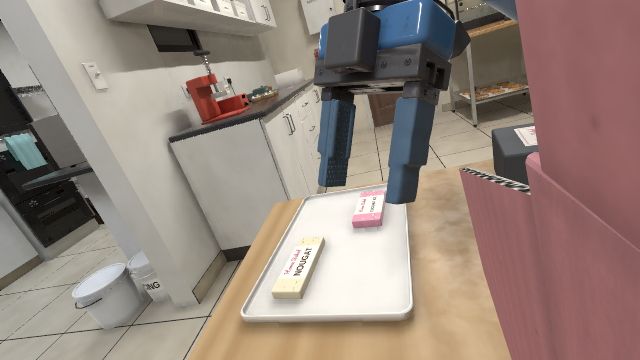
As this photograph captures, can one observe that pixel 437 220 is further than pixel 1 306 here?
No

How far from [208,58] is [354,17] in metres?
2.475

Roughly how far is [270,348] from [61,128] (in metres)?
1.829

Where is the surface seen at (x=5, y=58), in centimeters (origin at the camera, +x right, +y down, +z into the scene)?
(-385.2, -148.8, 361.5)

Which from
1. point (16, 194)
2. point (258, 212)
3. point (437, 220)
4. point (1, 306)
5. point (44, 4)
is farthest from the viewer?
point (16, 194)

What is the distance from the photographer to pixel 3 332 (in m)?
1.974

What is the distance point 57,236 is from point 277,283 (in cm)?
374.8

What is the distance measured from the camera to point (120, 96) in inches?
56.55

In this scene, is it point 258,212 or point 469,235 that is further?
point 258,212

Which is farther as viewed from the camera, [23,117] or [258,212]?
[23,117]

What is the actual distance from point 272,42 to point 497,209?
13.648 ft

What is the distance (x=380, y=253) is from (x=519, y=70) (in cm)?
417.7

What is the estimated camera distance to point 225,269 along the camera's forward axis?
191.1 cm

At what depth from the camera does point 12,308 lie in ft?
7.383

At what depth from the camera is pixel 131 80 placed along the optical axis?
60.01 inches

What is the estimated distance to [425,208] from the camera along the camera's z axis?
46.1cm

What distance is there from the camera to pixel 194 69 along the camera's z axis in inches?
82.95

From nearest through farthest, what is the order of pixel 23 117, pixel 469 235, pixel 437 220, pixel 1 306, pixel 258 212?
pixel 469 235 < pixel 437 220 < pixel 258 212 < pixel 1 306 < pixel 23 117

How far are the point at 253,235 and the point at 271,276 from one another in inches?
59.83

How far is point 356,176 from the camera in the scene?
2.707 m

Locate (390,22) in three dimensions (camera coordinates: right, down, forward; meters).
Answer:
(0.047, -0.104, 0.195)

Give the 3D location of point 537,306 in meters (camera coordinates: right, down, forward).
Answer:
(0.045, 0.026, 0.061)

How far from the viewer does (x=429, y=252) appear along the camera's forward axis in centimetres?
36.8
